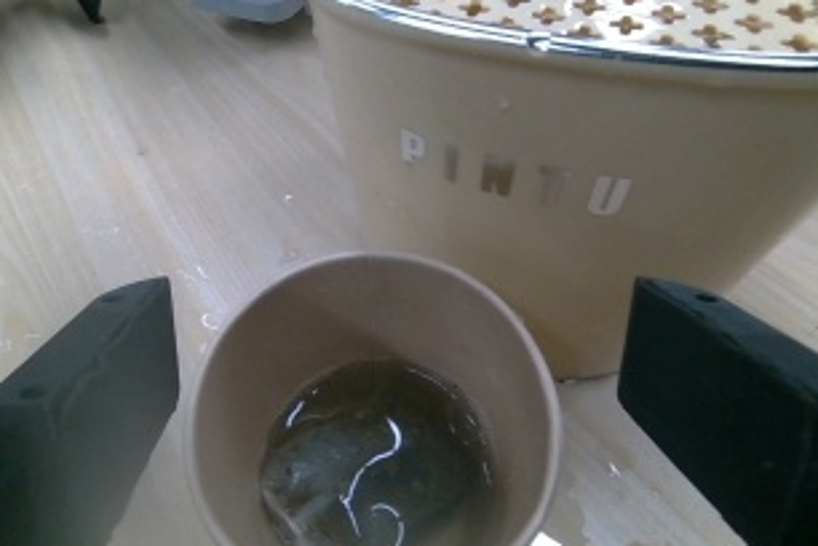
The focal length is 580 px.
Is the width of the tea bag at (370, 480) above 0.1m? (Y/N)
N

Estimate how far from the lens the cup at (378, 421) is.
15.5cm

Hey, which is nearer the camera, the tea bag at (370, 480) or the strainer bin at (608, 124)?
The strainer bin

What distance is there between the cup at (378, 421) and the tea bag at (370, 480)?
1.6cm

